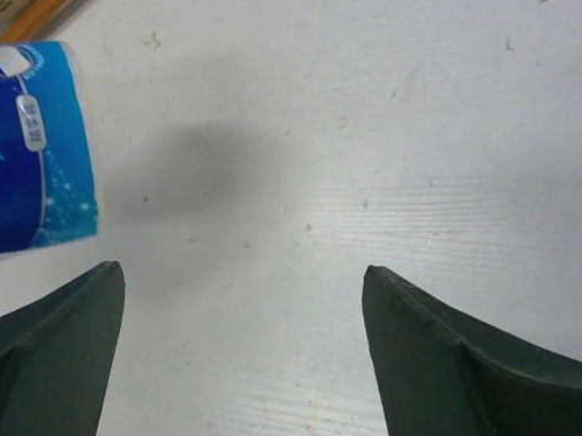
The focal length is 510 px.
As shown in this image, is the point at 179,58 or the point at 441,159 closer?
the point at 441,159

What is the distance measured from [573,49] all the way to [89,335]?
275mm

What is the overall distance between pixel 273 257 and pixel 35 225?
0.150 m

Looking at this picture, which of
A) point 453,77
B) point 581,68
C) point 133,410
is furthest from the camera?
point 133,410

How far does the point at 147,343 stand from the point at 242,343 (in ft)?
0.249

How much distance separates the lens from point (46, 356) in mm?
90

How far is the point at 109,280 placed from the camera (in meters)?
0.129

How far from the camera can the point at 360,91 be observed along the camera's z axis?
31.6 cm

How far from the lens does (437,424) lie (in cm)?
9.2

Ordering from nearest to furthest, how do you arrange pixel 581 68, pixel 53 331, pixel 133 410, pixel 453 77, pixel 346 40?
pixel 53 331
pixel 581 68
pixel 453 77
pixel 346 40
pixel 133 410

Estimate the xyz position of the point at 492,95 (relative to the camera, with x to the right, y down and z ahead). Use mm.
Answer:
(110, -68, 285)

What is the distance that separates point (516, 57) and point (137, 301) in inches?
11.33

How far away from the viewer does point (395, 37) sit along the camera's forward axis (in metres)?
0.312

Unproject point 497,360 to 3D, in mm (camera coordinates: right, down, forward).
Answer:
(31, 22, 79)

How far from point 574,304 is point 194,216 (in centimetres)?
23.1

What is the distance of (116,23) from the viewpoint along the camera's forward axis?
0.410 meters

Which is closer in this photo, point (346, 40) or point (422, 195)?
point (422, 195)

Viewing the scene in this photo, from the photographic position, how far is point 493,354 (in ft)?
0.273

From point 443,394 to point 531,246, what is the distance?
0.202m

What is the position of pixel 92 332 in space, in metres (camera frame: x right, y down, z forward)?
(-0.047, 0.027, 0.116)

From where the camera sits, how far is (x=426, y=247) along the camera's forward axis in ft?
0.943

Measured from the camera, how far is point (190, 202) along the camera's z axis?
35.4cm

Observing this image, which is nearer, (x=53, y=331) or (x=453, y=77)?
(x=53, y=331)
